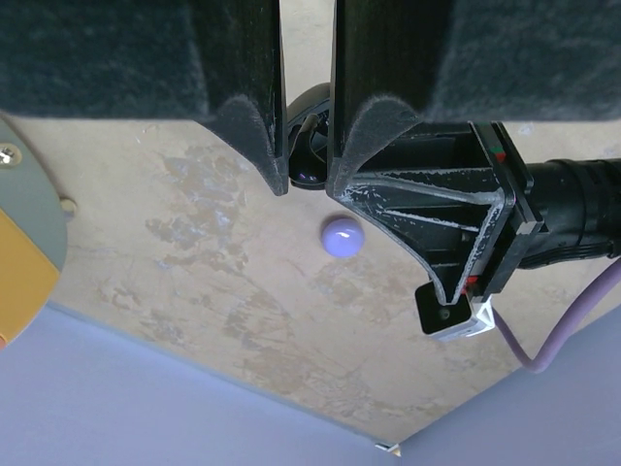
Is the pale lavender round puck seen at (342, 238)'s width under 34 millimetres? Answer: no
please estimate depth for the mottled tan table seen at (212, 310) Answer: about 515 millimetres
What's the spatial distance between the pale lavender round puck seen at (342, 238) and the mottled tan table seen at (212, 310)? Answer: about 210 millimetres
